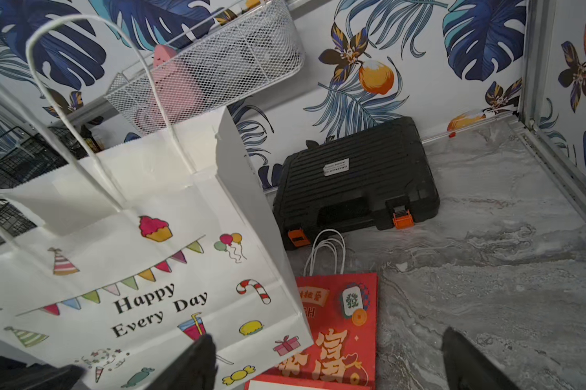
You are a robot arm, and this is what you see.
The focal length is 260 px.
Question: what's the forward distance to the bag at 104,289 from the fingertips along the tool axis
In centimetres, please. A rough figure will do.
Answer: Measured along the approach axis, the fingertips are short of the bag at 104,289 by 10 cm.

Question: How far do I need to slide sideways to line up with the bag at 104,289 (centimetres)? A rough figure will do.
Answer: With respect to the gripper tips, the lateral displacement of the bag at 104,289 is 20 cm left.

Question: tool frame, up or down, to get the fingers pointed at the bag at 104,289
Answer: In the tool frame, pointing straight at the bag at 104,289 requires the gripper to move down.

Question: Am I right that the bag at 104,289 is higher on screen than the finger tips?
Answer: Yes.

